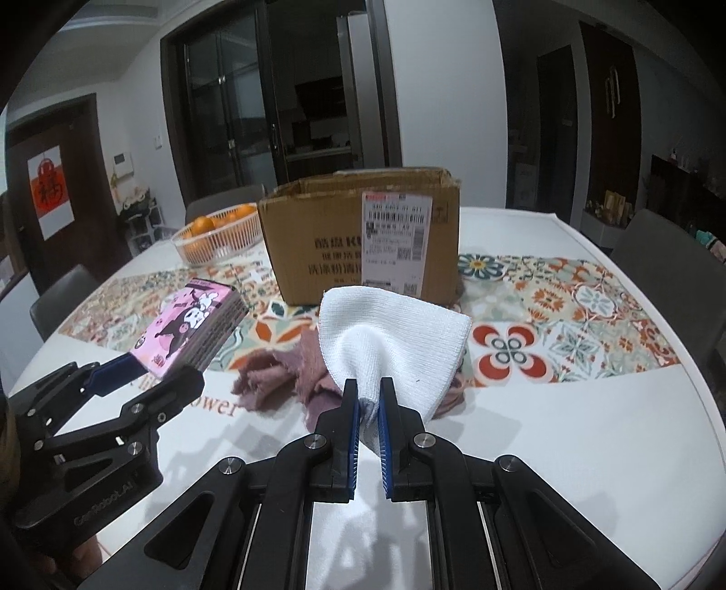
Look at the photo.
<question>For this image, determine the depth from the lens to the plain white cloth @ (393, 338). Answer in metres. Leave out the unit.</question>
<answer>0.140</answer>
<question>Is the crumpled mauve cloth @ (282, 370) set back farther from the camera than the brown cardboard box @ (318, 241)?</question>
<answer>no</answer>
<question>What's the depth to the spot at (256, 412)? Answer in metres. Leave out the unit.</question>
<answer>0.244</answer>
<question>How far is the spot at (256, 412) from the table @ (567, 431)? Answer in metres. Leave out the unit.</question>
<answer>0.292</answer>
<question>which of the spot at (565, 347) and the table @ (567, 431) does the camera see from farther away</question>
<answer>spot at (565, 347)</answer>
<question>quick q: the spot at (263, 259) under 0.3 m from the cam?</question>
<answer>no</answer>
